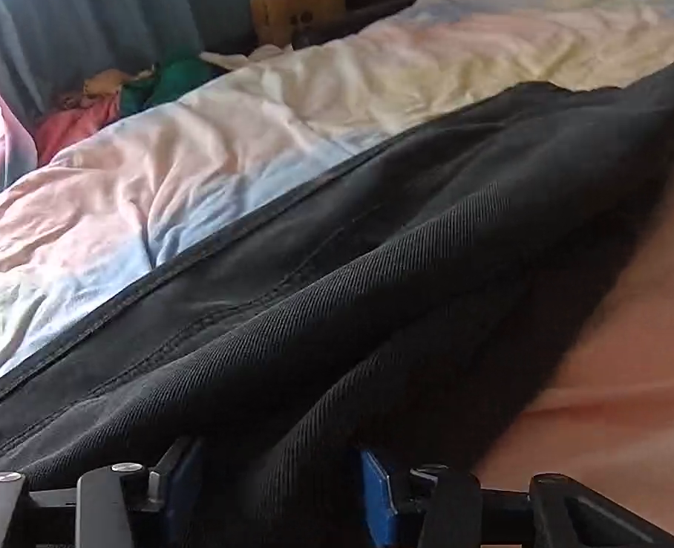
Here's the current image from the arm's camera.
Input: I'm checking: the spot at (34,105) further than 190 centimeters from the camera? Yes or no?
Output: No
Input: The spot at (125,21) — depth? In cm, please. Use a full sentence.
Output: The distance between the lens and the spot at (125,21) is 162.4 centimeters.
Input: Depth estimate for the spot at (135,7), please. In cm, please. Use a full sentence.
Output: The spot at (135,7) is at a depth of 162.3 centimeters.
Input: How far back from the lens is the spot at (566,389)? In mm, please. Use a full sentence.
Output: The distance between the lens and the spot at (566,389) is 188 millimeters.
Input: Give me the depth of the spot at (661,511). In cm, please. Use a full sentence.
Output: The spot at (661,511) sits 13.7 centimeters from the camera.
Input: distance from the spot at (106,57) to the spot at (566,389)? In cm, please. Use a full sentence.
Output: A straight line from the spot at (106,57) to the spot at (566,389) would be 178.0 centimeters long.
